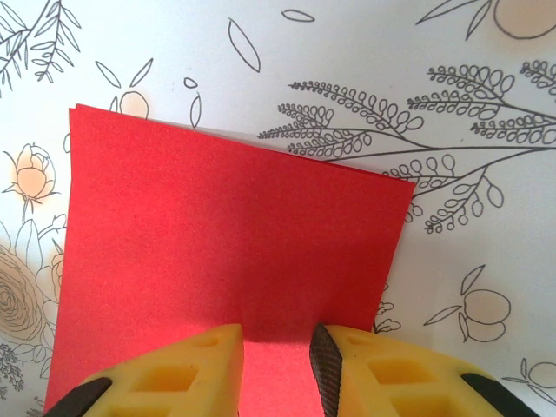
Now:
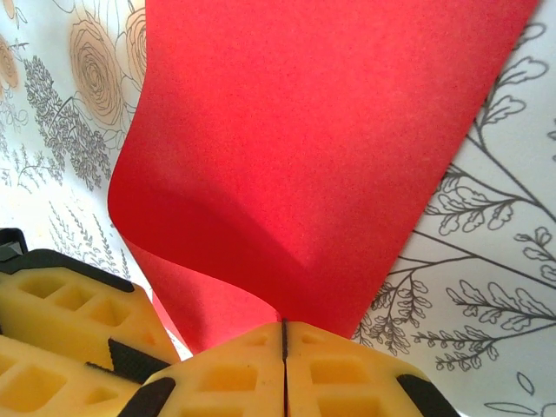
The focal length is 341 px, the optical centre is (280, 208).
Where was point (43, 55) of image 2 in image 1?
out of view
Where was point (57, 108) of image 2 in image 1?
out of view
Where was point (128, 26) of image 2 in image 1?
[54, 262]
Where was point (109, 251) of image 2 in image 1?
out of view
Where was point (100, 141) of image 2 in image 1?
[8, 354]
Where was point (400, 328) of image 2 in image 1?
moved
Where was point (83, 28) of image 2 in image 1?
out of view
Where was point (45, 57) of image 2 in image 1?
out of view
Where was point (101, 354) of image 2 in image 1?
out of view
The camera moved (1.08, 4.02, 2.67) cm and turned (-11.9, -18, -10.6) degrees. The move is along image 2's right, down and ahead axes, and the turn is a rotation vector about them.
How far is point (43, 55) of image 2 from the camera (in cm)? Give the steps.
Same point in image 1: out of view, so can't triangulate
Depth ≈ 15.7 cm
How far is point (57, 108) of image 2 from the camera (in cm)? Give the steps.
Same point in image 1: out of view, so can't triangulate
Depth ≈ 16.7 cm
